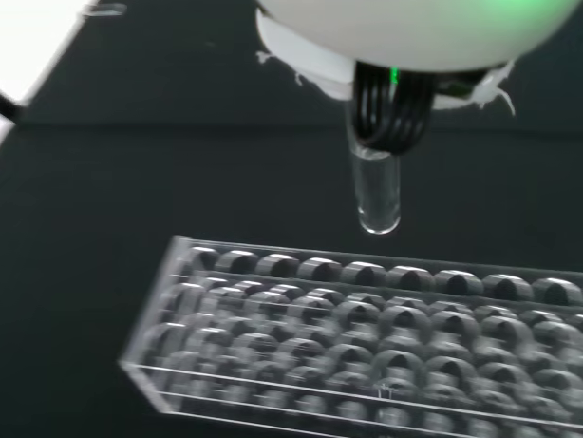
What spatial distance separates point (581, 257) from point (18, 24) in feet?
1.907

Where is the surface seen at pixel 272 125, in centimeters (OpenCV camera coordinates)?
(-1.7, -7.9, 49.2)

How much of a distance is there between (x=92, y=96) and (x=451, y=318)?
0.386 meters

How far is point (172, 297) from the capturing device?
32.7 centimetres

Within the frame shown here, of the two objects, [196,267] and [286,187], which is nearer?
[196,267]

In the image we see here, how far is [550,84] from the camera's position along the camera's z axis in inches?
18.87

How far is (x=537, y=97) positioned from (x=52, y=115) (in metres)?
0.423

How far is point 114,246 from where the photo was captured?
0.433 meters

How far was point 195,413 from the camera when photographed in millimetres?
344

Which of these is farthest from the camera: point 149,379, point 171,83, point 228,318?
point 171,83

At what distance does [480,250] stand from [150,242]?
0.771 feet

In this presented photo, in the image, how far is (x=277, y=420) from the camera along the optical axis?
0.335 meters

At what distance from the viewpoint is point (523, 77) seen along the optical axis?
488mm

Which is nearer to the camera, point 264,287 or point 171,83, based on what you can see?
point 264,287

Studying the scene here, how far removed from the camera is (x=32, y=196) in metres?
0.477

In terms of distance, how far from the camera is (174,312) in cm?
33.2

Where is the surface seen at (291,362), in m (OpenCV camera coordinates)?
(0.000, 0.087, 0.353)

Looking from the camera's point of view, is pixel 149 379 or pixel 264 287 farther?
pixel 264 287

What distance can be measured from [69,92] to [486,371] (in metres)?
0.443

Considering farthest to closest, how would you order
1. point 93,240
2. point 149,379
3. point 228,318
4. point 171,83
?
point 171,83, point 93,240, point 228,318, point 149,379

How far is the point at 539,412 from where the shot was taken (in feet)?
1.037

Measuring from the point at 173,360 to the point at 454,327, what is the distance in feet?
0.552

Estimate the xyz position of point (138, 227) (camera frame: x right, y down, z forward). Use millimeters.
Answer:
(-116, 6, 441)
